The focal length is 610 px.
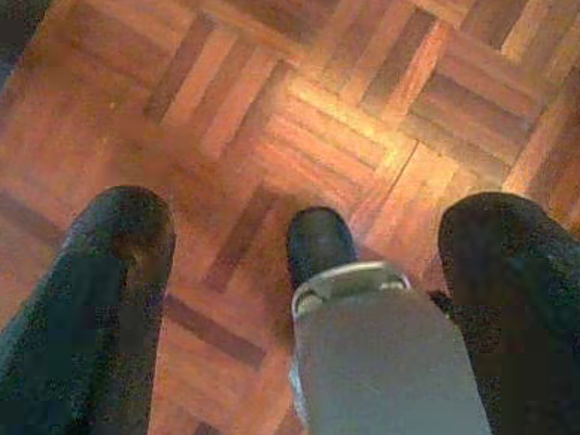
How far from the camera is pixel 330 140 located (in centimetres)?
62.9

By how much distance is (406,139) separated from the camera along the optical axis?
63.2cm

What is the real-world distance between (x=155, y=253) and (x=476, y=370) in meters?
0.06

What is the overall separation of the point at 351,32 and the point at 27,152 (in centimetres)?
35.7

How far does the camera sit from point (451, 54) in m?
0.63

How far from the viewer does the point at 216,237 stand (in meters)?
0.63

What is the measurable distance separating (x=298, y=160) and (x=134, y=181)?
0.560 ft

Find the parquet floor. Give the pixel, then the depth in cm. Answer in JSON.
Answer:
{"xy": [279, 39], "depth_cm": 62.2}

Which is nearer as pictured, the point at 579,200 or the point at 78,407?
the point at 78,407

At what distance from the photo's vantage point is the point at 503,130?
63.5cm

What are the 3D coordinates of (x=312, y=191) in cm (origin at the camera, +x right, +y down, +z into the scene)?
(2.3, -2.7, 63.0)

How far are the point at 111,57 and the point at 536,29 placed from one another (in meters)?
0.44

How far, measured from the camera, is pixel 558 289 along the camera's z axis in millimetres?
73

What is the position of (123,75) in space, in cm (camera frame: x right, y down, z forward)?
(-17.3, -14.7, 61.9)

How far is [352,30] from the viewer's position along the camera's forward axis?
62.4 centimetres

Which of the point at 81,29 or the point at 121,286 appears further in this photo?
the point at 81,29

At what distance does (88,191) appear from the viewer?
624 millimetres

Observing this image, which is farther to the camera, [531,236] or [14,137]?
[14,137]
